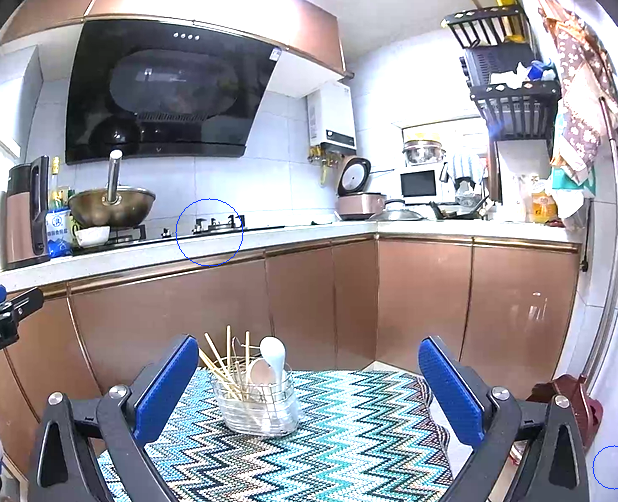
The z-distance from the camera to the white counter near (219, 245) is 652 mm.
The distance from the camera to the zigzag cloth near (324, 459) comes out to 313 mm.
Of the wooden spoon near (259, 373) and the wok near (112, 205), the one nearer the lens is the wooden spoon.
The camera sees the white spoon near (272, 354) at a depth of 386 mm.
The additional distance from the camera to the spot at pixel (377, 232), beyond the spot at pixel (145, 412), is 1080 mm.
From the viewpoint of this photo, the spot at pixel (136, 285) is 509 mm away.
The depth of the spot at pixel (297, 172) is 1542 mm.
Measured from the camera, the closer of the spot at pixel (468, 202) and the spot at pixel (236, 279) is the spot at pixel (236, 279).
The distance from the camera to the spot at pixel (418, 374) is 1041 mm.
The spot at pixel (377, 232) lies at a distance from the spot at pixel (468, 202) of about 605 mm.
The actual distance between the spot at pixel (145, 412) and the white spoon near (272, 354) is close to 340 mm.
